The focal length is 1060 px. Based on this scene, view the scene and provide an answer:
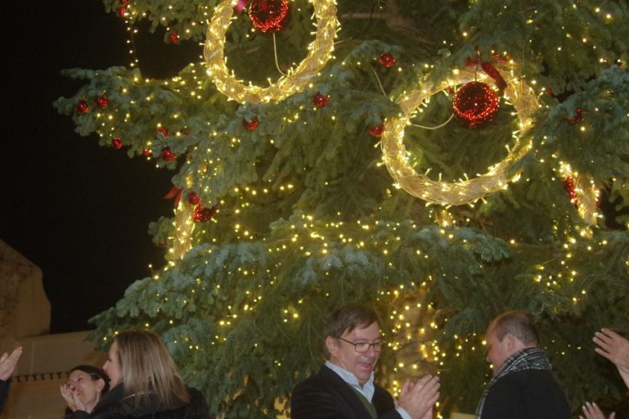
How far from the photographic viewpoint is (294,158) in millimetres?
8105

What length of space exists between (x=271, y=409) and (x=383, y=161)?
212cm

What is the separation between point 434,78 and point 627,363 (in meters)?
3.86

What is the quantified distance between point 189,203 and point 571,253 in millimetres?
2819

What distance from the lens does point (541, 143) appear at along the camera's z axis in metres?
7.46

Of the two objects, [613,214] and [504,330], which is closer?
[504,330]

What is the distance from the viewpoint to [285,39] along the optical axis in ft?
32.3

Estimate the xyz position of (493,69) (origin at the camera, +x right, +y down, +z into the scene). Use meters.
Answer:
(1.27, -1.00, 7.77)

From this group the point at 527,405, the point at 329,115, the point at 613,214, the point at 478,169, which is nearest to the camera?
the point at 527,405

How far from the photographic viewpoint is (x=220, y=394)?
7574mm

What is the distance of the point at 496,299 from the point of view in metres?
8.14

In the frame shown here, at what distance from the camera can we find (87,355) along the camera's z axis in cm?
2075

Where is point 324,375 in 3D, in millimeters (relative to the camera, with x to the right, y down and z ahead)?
(41, 714, 4557)

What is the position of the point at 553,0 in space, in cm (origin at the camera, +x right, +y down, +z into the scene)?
(157, -138, 723)

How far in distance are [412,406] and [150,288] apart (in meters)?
3.46

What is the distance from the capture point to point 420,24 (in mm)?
9751

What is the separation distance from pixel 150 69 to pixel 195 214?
1161 cm

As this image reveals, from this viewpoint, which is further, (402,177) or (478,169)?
(478,169)

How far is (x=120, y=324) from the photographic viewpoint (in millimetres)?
8575

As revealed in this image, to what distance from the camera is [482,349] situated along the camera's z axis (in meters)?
8.74

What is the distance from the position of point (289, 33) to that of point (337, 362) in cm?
533

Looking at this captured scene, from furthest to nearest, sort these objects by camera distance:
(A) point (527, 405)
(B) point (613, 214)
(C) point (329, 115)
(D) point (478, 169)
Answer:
(B) point (613, 214) > (D) point (478, 169) > (C) point (329, 115) > (A) point (527, 405)

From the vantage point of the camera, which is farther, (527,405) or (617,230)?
(617,230)
